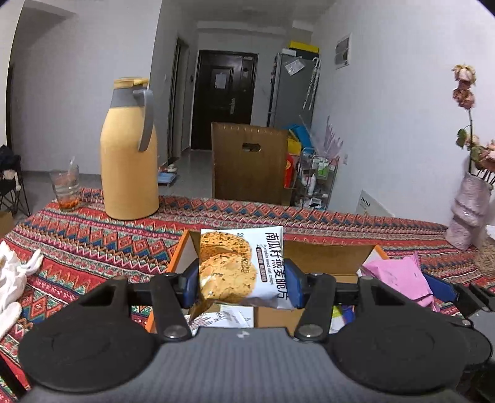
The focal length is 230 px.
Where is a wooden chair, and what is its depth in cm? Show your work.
Pixel: (249, 164)
Edge pixels: (212, 161), (286, 166)
Apparent span = sqrt((286 - 212)^2 + (166 - 161)^2) = 74 px
Physical span ≈ 37.2 cm
Depth = focal length * physical span / apparent span = 230 * 37.2 / 74 = 115.6 cm
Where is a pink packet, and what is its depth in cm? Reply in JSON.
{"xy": [399, 276], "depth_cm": 16.9}
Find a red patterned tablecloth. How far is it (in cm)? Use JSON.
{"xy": [92, 241], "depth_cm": 38.3}
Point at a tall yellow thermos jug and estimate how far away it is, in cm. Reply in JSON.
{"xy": [129, 151], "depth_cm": 42.1}
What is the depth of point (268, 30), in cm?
343.1
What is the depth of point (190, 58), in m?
3.493
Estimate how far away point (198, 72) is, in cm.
401.3
